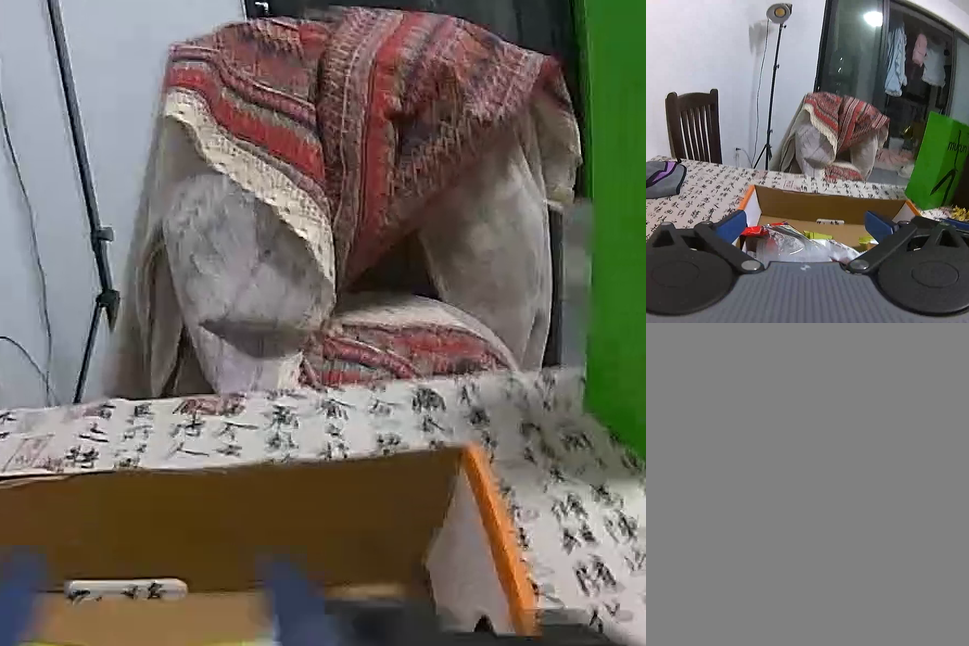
### distance camera point (286, 477)
Measure in millimetres. No need to be exact. Number only.
341

### From where the camera is, is point (543, 389) the more distant one compared to point (599, 262)? Write 1 for yes and 0 for no.
1

### Give me the depth of point (287, 484). Measure in millimetres. No need to be exact. Number only.
342

### From this vantage point, how far off is point (600, 506) in millimetres? No need to be exact. Number only.
403

